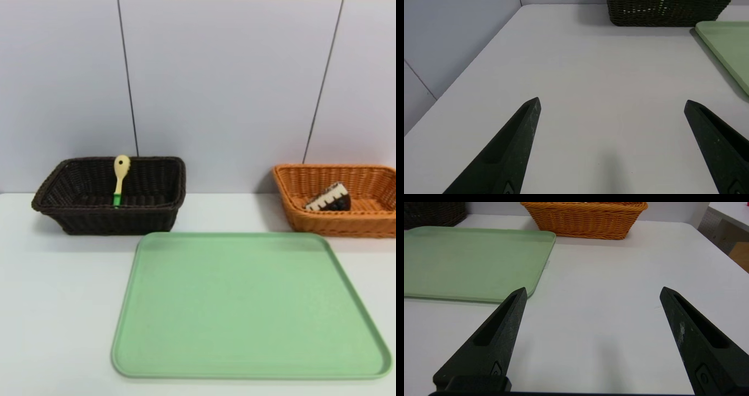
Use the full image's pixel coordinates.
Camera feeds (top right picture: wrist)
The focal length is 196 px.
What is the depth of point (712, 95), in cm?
26.9
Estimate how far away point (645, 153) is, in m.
0.203
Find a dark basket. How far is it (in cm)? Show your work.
Position in the image: (666, 13)
Opposite edges: (608, 13), (720, 13)
Apparent span = 720 - 608 = 112 px
Actual span ≈ 23.9 cm
Distance = focal length * actual span / apparent span = 196 * 23.9 / 112 = 41.8 cm
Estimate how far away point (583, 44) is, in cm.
38.1
